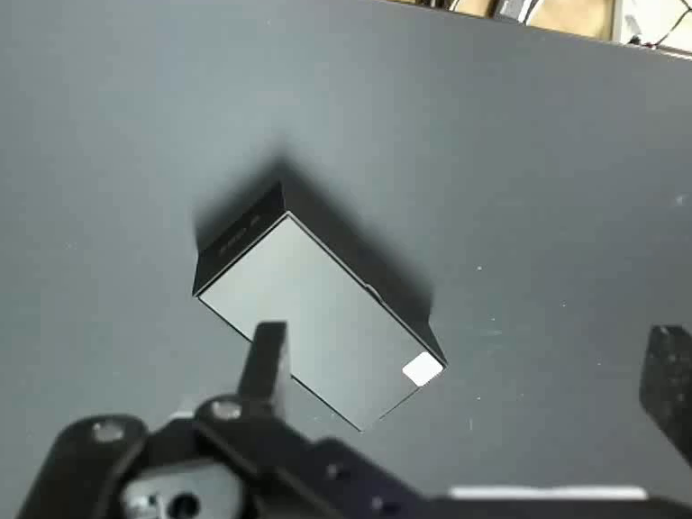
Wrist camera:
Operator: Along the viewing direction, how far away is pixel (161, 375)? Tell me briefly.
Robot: The estimated depth of pixel (161, 375) from the camera is 62.2 cm.
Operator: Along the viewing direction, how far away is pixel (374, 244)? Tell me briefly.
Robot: The estimated depth of pixel (374, 244) from the camera is 59.4 cm.
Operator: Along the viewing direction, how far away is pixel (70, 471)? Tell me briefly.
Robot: The estimated depth of pixel (70, 471) from the camera is 9.7 cm.
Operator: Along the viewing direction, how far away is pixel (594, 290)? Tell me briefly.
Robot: The estimated depth of pixel (594, 290) from the camera is 64.7 cm.
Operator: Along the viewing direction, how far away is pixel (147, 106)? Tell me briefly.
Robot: The estimated depth of pixel (147, 106) from the camera is 51.5 cm.
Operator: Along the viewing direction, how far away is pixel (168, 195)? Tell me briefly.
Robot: The estimated depth of pixel (168, 195) from the camera is 54.8 cm.
